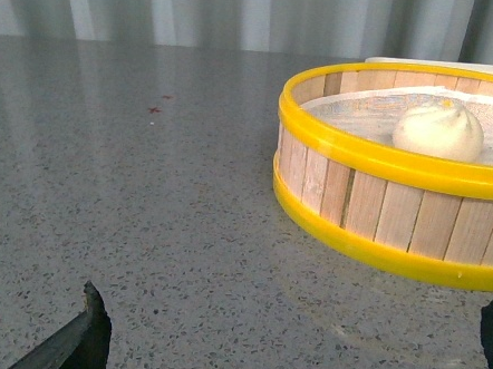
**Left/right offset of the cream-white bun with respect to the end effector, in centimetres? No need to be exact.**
Just about 11 cm to the right.

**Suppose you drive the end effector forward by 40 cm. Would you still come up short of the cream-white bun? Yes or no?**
No.

